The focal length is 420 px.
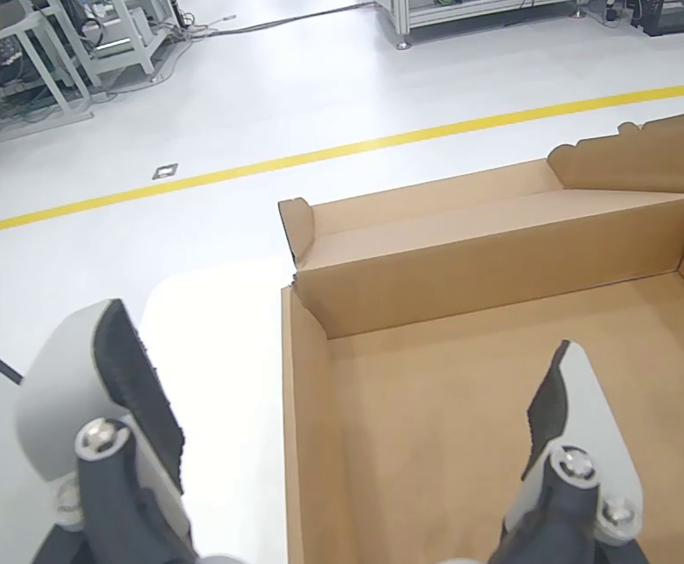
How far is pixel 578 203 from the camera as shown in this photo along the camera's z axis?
0.37m

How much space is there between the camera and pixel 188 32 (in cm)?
386.3

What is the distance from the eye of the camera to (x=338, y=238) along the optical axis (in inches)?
18.38

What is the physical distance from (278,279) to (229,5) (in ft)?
15.78

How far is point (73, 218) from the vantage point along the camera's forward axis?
6.792 ft

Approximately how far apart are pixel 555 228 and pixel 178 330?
33.7 cm

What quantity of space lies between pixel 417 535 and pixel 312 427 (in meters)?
0.09

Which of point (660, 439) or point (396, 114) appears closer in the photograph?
point (660, 439)

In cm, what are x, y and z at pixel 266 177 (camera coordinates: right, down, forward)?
(-35.2, -48.2, 199.2)

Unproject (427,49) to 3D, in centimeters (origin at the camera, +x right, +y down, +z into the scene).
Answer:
(53.3, -145.3, 272.5)

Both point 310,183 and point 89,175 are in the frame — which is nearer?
point 310,183

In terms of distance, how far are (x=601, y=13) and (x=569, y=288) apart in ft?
10.71

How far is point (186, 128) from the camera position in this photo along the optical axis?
2547mm

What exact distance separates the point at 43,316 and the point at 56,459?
186.5 cm

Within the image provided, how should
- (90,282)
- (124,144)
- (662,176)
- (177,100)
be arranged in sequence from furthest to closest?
1. (177,100)
2. (124,144)
3. (90,282)
4. (662,176)

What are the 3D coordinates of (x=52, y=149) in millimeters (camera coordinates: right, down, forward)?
(-1923, -888, 2774)

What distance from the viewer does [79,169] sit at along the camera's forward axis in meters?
2.46

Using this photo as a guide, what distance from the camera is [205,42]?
3.71 metres

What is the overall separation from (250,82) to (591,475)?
3.16 meters

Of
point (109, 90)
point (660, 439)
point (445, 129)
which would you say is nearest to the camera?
point (660, 439)

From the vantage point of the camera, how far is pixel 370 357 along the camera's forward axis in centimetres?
33.0

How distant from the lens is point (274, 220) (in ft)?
5.73

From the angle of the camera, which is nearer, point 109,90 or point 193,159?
point 193,159
